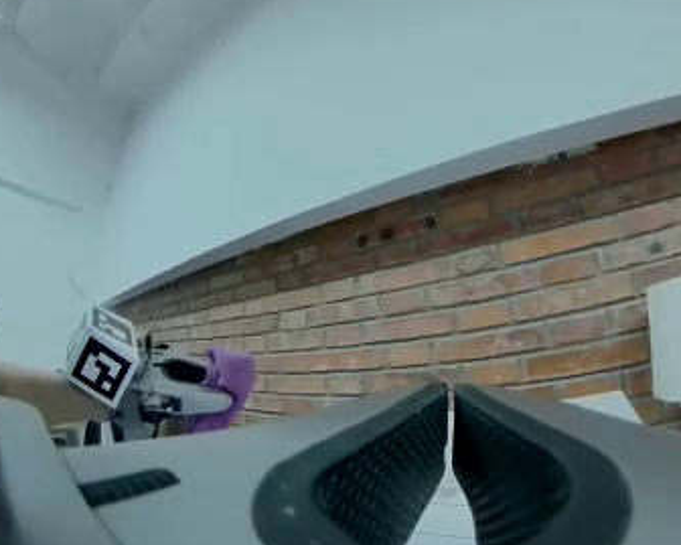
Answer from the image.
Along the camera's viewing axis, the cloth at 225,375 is 39.2 cm out.
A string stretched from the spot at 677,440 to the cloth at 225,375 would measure 42.4 cm.
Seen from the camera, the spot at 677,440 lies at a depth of 3.9 cm.
